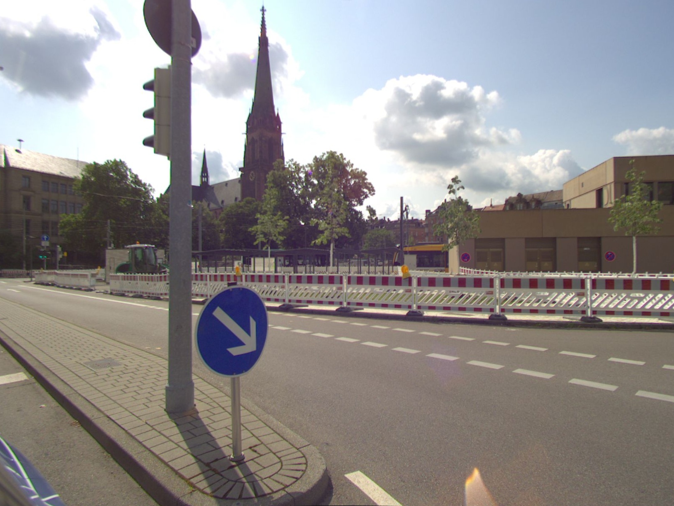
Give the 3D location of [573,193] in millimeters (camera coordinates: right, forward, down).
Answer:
(17819, 31105, -4374)

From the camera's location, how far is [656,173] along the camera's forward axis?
2412cm

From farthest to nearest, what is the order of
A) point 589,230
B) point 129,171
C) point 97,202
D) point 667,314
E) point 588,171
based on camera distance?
point 129,171, point 97,202, point 588,171, point 589,230, point 667,314

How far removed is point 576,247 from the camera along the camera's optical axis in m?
24.9

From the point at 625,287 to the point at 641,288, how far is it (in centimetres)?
35

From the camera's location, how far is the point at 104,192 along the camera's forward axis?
7730cm

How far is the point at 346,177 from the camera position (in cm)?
7547

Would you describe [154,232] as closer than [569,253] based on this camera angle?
No

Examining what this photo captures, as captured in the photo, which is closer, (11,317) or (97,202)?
(11,317)

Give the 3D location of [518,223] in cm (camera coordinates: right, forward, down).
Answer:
(1122, 2559, -174)

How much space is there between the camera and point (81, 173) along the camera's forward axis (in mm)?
77623

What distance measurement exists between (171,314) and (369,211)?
6255 cm

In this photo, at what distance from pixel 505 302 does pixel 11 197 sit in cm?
9354

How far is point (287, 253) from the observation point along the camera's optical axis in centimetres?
2824

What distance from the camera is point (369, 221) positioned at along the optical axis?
75.0m

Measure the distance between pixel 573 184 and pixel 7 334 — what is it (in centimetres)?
3398

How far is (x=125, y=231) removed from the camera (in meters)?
75.9

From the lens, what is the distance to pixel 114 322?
11.1 m

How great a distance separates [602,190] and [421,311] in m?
21.0

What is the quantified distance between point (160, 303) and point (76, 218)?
7366 centimetres

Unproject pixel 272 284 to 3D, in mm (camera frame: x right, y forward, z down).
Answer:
(-2138, 14070, 1020)

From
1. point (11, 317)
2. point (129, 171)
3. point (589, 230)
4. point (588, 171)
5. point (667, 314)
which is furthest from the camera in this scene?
point (129, 171)
